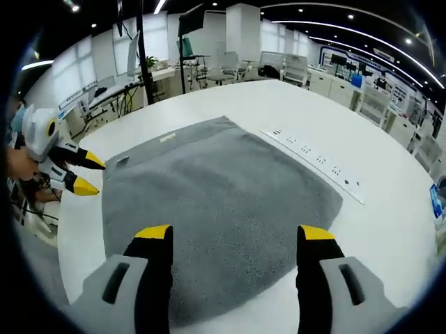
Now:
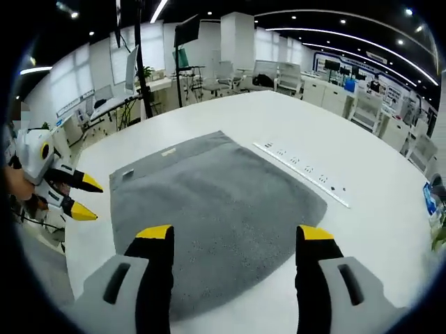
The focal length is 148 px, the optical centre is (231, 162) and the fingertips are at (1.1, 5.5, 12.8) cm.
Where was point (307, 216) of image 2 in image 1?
[322, 210]
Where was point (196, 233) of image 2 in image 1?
[193, 229]
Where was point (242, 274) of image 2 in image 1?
[247, 279]
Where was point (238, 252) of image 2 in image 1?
[243, 253]
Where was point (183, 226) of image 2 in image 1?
[180, 219]
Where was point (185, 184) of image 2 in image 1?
[184, 171]
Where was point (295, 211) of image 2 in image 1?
[308, 206]
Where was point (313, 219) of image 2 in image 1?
[328, 214]
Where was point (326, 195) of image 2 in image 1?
[340, 189]
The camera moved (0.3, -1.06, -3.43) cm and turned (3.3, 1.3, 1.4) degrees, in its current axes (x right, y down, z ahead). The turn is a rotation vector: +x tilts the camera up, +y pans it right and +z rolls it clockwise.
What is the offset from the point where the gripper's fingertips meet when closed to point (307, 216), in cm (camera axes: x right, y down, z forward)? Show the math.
In image 1: (322, 210)
Lens distortion: too large to triangulate
Depth ≈ 21.7 cm
Right of the camera ≈ 13.1 cm
Down from the camera ≈ 9.1 cm
Offset = (right, down, depth) - fingertips = (13.1, 9.1, 21.7) - (1.1, 5.5, 12.8) = (12.0, 3.6, 8.9) cm
Between the fingers? no
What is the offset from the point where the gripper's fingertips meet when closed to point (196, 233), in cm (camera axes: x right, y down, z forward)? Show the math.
In image 1: (193, 229)
Lens distortion: small
Corrected for the turn = (193, 229) rotated by (-3.3, -1.3, -1.4) degrees = (190, 241)
Disparity in y = 241 - 233 = 8 px, too small to triangulate
Depth ≈ 20.2 cm
Right of the camera ≈ -5.3 cm
Down from the camera ≈ 10.8 cm
Offset = (right, down, depth) - fingertips = (-5.3, 10.8, 20.2) - (1.1, 5.5, 12.8) = (-6.4, 5.3, 7.4) cm
Between the fingers? no
